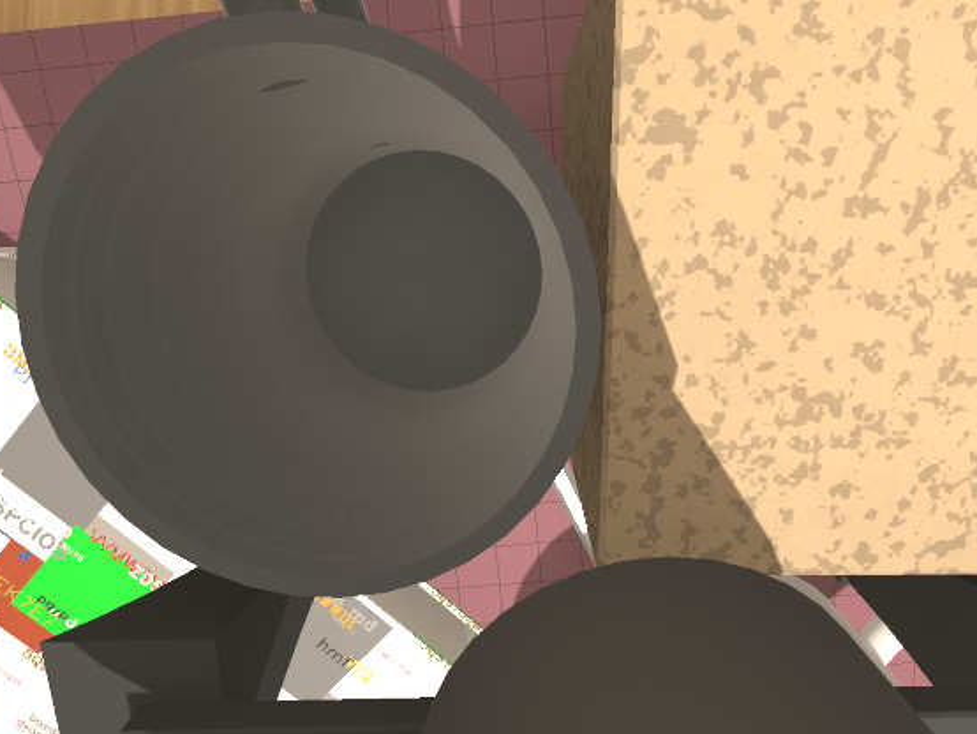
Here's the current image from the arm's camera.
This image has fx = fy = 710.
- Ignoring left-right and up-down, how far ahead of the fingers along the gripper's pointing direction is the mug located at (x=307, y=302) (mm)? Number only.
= 48
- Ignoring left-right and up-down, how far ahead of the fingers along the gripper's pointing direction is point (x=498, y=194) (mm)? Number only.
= 49
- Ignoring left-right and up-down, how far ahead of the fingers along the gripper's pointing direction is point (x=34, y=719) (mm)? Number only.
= 25
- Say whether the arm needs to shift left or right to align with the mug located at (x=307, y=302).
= left
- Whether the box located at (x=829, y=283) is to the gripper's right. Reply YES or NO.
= YES.
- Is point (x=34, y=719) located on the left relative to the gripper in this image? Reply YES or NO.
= YES.
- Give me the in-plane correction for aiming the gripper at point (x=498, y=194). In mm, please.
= 16 to the left / 70 up
